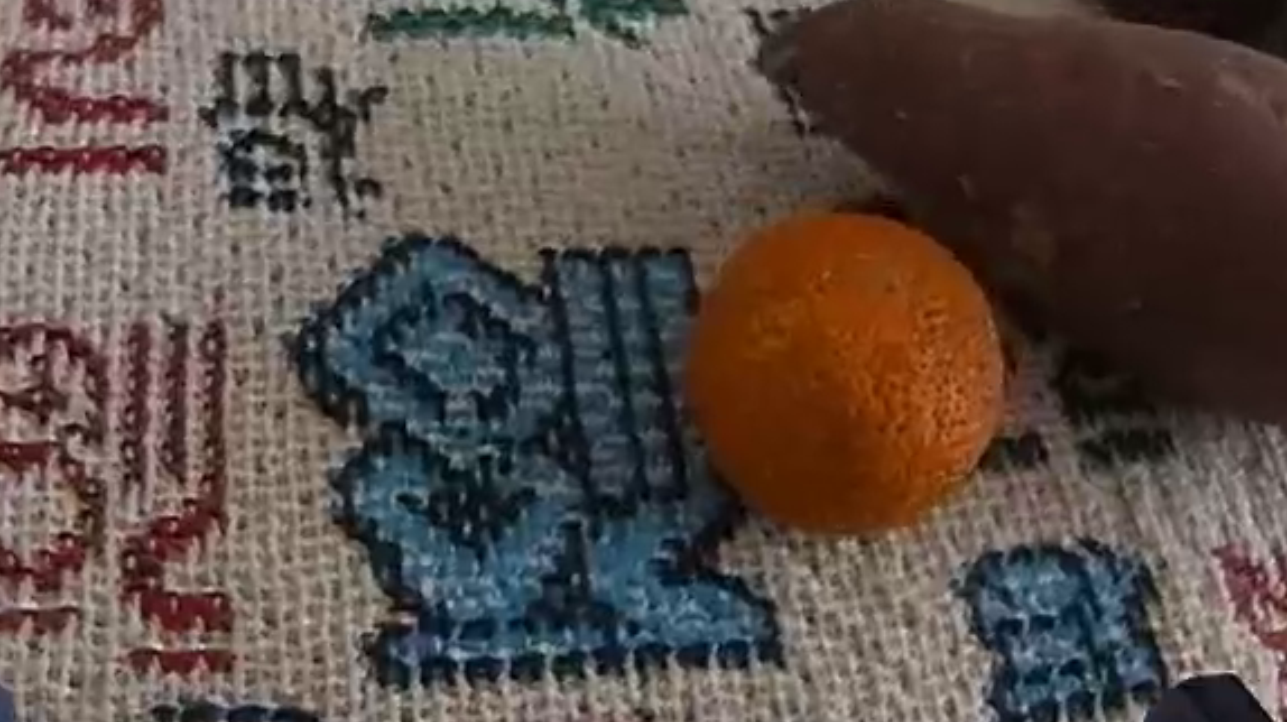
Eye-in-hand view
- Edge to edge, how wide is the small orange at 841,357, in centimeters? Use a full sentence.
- The breadth of the small orange at 841,357 is about 3.1 centimeters.
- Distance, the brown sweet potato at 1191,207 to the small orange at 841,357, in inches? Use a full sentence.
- The direct distance between the brown sweet potato at 1191,207 and the small orange at 841,357 works out to 1.7 inches.
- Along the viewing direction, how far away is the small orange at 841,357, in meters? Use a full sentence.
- The z-distance from the camera to the small orange at 841,357 is 0.126 meters.
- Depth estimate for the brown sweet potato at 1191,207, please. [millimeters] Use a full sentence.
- The z-distance from the camera to the brown sweet potato at 1191,207 is 135 millimeters.
